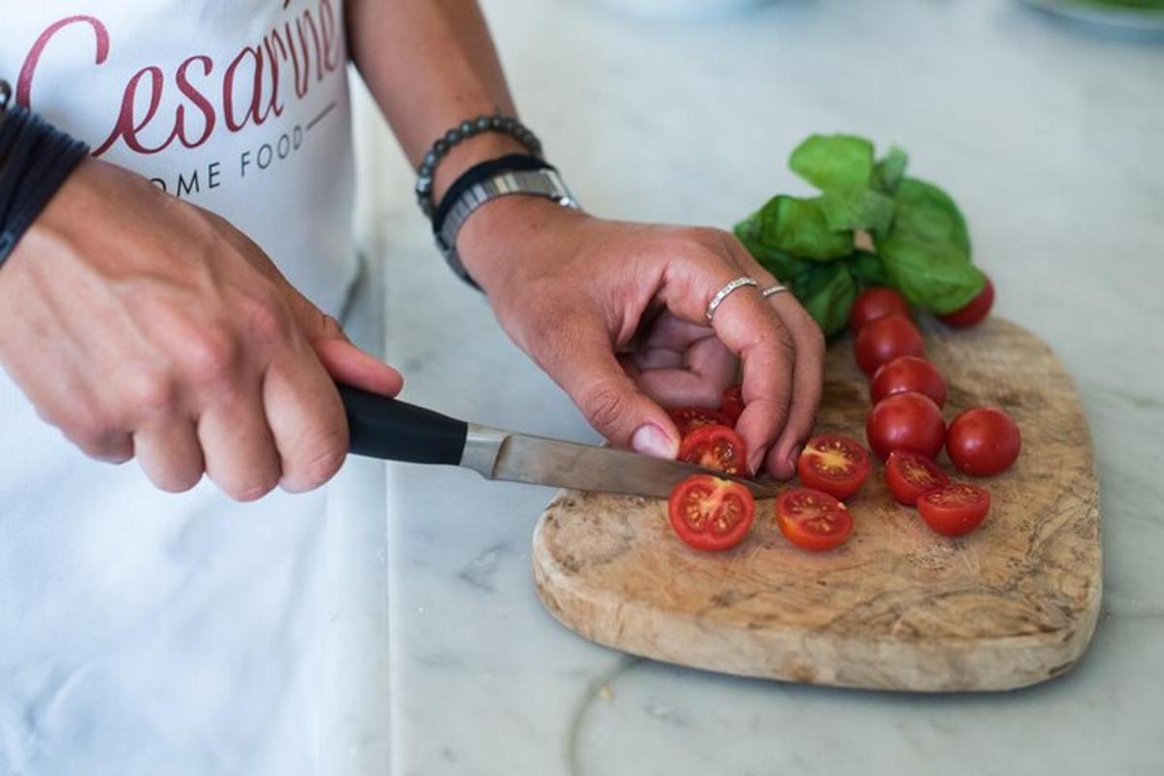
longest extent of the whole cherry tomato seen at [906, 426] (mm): 29
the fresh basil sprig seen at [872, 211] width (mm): 93
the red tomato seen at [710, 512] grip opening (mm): 30
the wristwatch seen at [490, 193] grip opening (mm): 55
